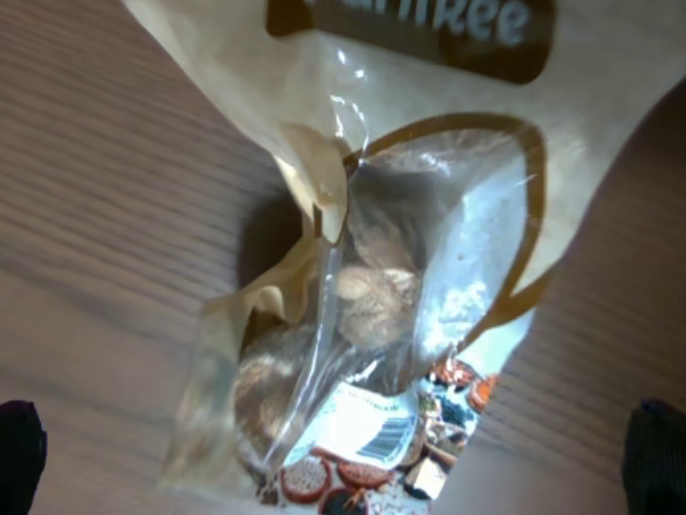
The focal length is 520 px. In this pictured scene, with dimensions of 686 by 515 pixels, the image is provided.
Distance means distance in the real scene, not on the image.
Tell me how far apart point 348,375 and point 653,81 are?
116 mm

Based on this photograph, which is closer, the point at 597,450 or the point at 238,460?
the point at 238,460

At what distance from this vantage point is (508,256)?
0.559ft

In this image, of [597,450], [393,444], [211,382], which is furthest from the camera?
[597,450]

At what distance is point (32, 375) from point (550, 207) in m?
0.23

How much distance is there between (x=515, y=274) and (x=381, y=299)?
0.05 m

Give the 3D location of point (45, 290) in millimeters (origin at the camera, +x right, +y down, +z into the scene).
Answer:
(-126, 14, 205)

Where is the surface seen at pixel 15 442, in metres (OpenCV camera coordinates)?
(-0.056, 0.032, 0.083)

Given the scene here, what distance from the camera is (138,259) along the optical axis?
0.20 metres

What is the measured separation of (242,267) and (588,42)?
0.13 m

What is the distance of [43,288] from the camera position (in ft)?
0.67

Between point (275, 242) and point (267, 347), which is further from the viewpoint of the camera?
point (275, 242)

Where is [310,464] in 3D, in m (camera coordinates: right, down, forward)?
(-0.013, 0.077, 0.191)

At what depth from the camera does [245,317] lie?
0.471 ft

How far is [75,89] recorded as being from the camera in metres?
0.17

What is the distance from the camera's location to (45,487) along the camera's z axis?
0.25m

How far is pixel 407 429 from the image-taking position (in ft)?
0.60

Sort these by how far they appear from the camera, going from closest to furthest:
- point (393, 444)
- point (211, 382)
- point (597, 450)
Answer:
point (211, 382), point (393, 444), point (597, 450)

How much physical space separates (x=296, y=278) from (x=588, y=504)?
162 millimetres

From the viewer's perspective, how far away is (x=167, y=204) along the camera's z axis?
0.614ft

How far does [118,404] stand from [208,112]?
13.9 centimetres

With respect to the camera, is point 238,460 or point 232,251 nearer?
point 238,460

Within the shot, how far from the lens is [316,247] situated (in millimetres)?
139
